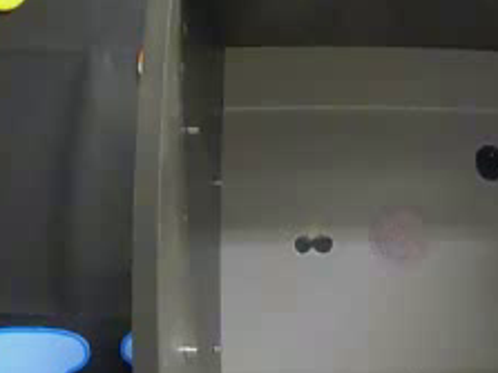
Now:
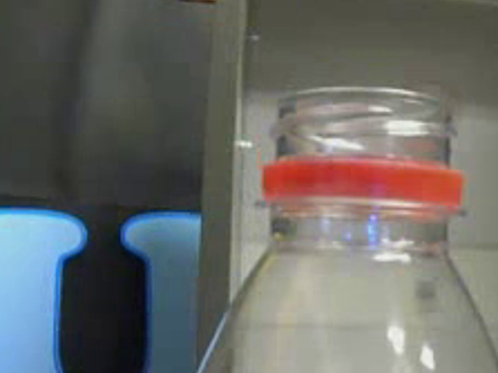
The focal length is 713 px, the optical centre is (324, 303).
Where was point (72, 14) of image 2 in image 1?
[59, 123]
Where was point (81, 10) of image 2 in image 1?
[67, 118]
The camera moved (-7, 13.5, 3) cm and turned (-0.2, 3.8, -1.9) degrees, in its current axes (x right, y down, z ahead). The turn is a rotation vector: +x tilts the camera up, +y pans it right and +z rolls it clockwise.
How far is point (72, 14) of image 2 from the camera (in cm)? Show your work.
In image 1: (59, 123)
Lens distortion: too large to triangulate
Estimated depth ~ 78.7 cm
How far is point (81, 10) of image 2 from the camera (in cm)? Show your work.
In image 1: (67, 118)
Lens distortion: too large to triangulate
Estimated depth ~ 79.0 cm
